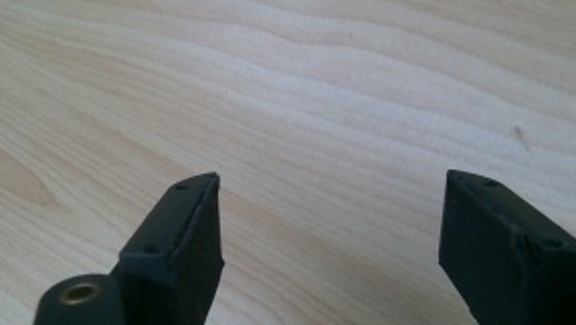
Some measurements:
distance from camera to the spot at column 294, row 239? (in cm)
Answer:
Estimated at 15.9 cm.
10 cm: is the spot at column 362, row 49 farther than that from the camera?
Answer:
yes
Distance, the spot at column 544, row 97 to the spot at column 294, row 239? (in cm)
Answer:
About 10.5 cm apart.
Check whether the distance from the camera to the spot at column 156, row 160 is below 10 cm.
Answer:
no
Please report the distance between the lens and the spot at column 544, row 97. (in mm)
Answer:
159 mm.
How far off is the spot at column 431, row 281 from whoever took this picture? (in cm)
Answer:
Roughly 14.5 cm from the viewpoint.
